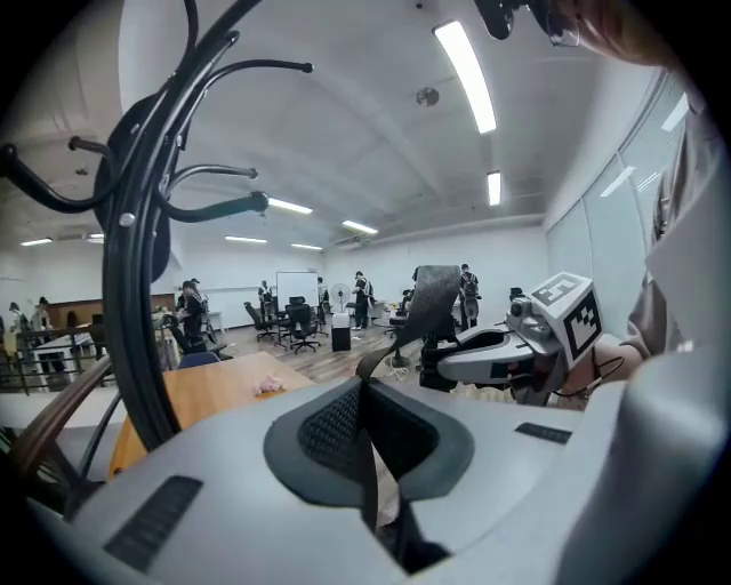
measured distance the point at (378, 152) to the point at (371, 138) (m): 0.35
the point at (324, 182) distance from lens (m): 3.19
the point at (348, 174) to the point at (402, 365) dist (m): 3.71
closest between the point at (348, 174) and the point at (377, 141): point at (377, 141)
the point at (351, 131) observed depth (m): 2.06
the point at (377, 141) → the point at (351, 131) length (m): 0.48
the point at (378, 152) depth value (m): 2.56
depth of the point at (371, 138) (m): 2.23
